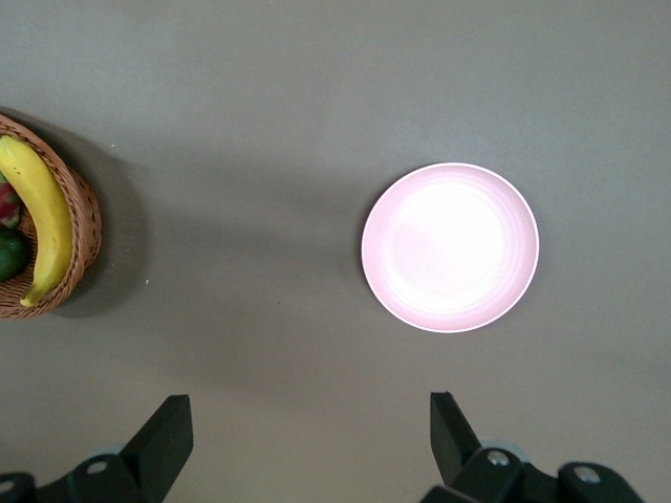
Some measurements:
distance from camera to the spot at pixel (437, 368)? 514 mm from the camera.
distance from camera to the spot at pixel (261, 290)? 525 mm from the camera.
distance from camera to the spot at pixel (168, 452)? 128 mm from the camera.
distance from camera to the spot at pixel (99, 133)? 510 mm from the camera.
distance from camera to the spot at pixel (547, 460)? 520 mm from the camera.
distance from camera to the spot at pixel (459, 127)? 455 mm from the camera.
